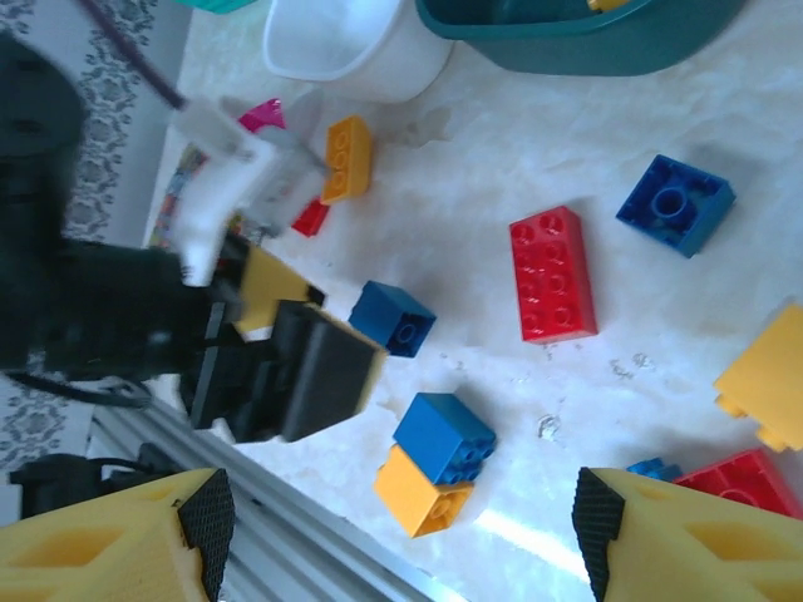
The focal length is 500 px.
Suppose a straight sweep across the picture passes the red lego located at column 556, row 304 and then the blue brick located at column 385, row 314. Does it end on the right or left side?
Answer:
Left.
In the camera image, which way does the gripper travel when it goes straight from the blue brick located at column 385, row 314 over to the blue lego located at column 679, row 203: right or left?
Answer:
Right.
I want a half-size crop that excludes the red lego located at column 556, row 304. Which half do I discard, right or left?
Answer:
Right.
